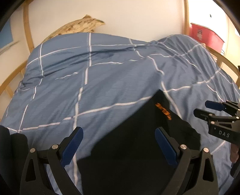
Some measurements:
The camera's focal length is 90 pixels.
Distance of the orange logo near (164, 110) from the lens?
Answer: approximately 24.2 cm
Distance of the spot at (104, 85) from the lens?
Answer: approximately 30.7 cm
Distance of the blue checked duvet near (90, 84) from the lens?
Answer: approximately 32.2 cm
